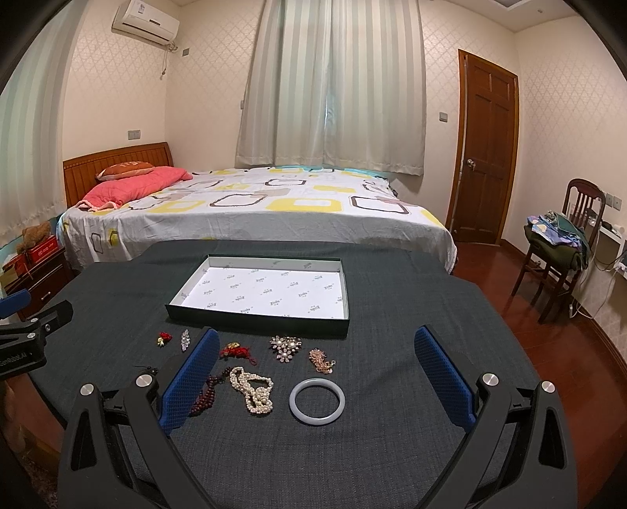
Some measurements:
(1) Depth of the spot at (349, 192) minus depth of the flower brooch seen at (285, 347)? Answer in mm. Reply in plain English.
Solution: 769 mm more distance.
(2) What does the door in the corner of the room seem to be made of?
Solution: The door seems to be made of brown wood.
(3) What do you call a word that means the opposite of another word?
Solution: An antonym
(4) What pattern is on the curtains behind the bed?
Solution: Vertical stripes
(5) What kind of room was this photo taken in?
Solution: It was taken in a bedroom, with a bed by a curtained window.
(6) How far away from the viewer does the door seen at (486, 156) sit? Answer in mm. Reply in plain English.
Solution: 1738 mm from the camera.
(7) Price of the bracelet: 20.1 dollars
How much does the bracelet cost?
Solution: 20.1 dollars
